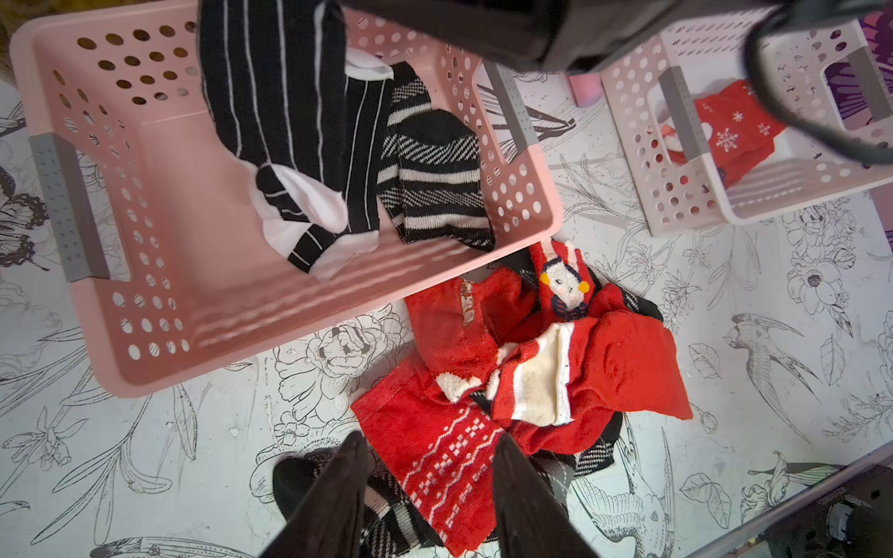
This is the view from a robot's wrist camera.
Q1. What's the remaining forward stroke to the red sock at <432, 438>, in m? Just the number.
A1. 0.095

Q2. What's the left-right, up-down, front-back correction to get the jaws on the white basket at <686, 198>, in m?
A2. right 0.247; up 0.012; forward 0.237

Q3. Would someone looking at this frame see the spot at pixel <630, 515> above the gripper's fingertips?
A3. no

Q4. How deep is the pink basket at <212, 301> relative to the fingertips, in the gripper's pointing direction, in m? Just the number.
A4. 0.148

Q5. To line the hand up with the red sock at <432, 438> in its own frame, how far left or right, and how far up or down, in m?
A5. right 0.001; down 0.122

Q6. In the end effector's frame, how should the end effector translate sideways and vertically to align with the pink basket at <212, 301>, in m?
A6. left 0.172; down 0.041

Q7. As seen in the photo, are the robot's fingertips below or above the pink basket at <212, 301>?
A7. below

